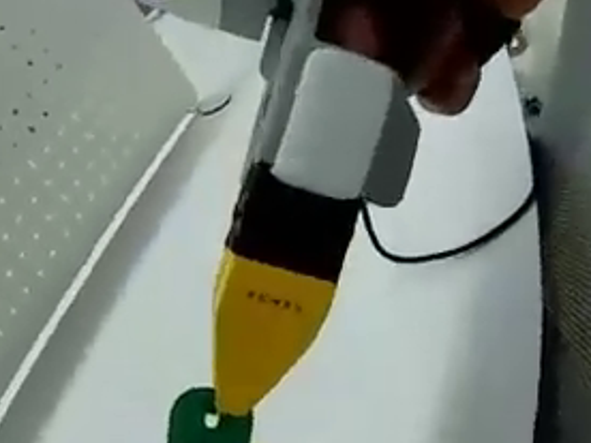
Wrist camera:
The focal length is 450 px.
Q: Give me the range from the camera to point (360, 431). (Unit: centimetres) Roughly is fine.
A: Point (360, 431) has a depth from the camera of 23 cm.
